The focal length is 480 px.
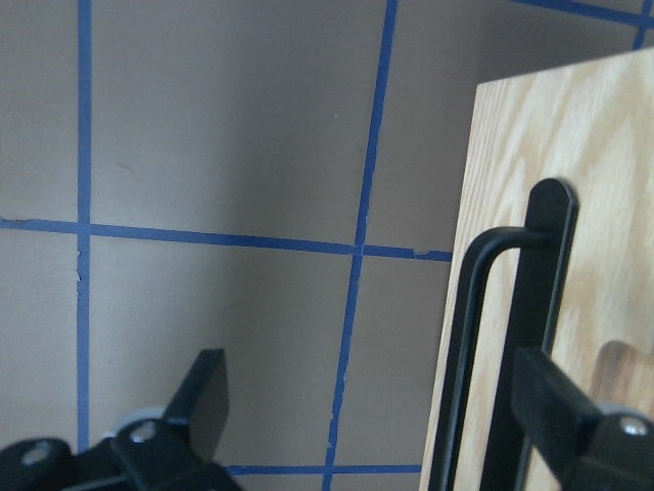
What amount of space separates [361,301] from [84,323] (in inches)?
10.75

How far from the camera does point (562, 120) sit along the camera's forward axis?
25.8 cm

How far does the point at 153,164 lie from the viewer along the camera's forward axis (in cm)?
44.4

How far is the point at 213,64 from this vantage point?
434 millimetres

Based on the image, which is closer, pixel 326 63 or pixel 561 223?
pixel 561 223

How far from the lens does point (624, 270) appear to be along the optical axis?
212 millimetres

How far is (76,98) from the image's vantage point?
1.414 feet

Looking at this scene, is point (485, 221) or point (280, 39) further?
point (280, 39)

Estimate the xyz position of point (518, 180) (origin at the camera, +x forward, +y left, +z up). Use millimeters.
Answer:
(287, -110, 38)

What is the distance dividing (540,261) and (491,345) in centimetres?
6.8

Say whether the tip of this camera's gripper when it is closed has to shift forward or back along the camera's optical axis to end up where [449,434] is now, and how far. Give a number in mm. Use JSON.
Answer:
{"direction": "forward", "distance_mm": 70}

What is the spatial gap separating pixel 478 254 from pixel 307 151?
0.264 metres

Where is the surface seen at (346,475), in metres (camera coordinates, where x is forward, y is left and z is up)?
(0.515, -0.012, -0.249)

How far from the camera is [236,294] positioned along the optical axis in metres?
0.472

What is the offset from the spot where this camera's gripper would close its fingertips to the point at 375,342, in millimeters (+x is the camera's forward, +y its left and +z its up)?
(332, -30, -62)

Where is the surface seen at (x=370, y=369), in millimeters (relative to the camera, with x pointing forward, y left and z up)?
(496, -36, -130)

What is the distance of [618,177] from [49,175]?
1.487ft

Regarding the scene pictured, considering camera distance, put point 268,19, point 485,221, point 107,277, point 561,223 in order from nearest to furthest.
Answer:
point 561,223
point 485,221
point 268,19
point 107,277

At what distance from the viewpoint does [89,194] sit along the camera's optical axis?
44.5 centimetres

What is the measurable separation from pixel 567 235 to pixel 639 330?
0.057 metres

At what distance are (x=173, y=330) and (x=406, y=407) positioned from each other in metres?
0.253

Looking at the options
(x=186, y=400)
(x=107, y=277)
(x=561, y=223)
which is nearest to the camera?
(x=186, y=400)

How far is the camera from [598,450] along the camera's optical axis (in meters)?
0.094

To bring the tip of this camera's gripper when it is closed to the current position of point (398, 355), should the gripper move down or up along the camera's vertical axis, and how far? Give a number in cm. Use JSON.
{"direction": "down", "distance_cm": 7.7}

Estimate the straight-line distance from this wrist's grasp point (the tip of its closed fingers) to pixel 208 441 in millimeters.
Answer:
58

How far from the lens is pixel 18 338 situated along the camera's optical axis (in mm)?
466
